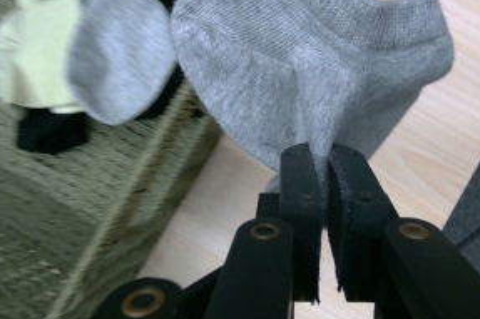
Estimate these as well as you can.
**If the cream sock at (34, 44) is nudged a bit to the right in the camera view, does the horizontal gap between it and the grey sock at (310, 77) shrink?**
Yes

**Which side of centre, left or right, is the only one the cream sock at (34, 44) is absent from?**
Right

**If this photo were flipped top-to-bottom, on which side would the black sock at (51, 131) appear, left or right?**
Left

**Would `dist(the grey sock at (310, 77)) > dist(the black sock at (51, 131))` evaluate to true, with dist measured from the camera?**
No

**If you crop this photo from the bottom edge upward, is the cream sock at (34, 44) the last of the two to be cut away, compared with the black sock at (51, 131)?**
Yes

**Suppose a tracker confused the two and placed the grey sock at (310, 77) at the black sock at (51, 131)'s location. In the image, is its error toward the left or right?**
Left

